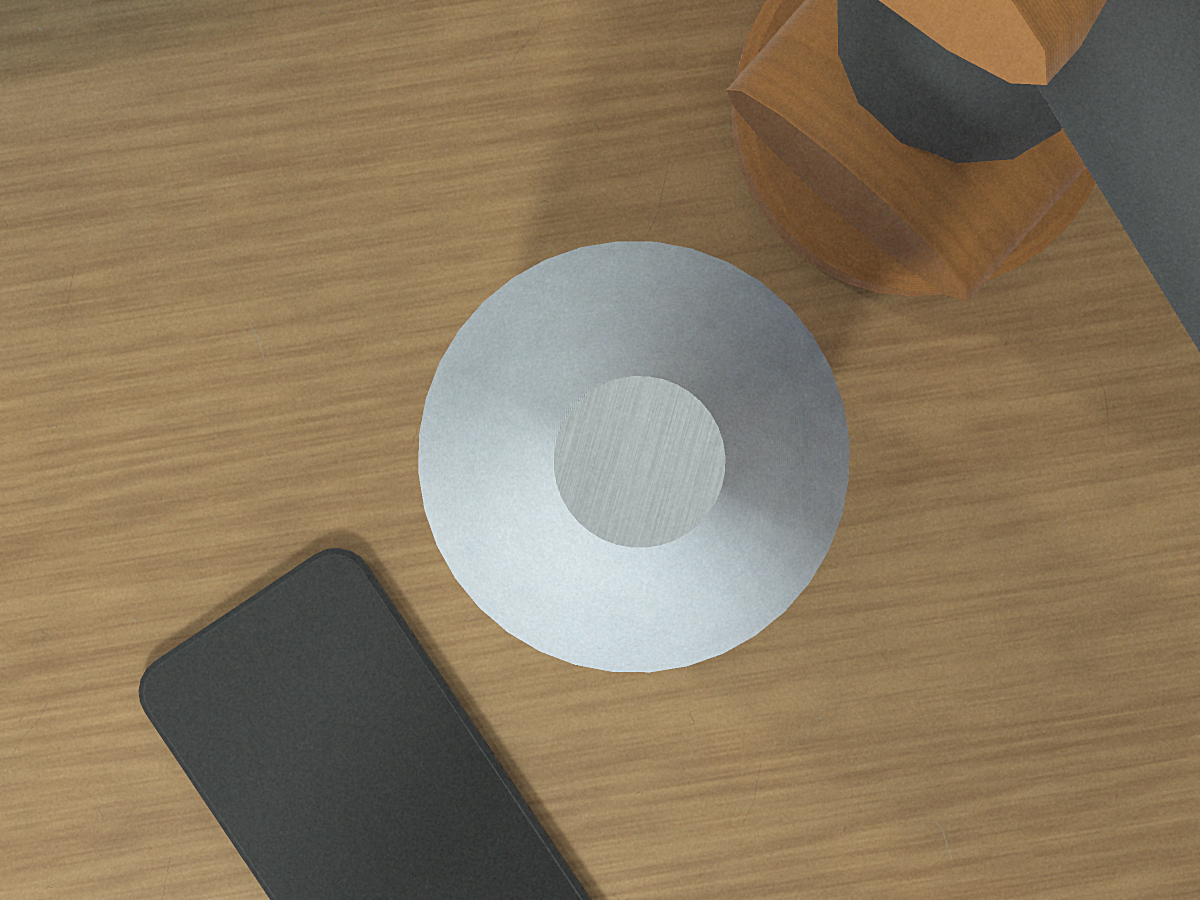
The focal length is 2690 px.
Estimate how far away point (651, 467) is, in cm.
46.9
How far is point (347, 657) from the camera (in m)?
0.772
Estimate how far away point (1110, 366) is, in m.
0.780
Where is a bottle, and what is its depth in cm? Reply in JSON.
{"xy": [633, 456], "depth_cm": 46.9}
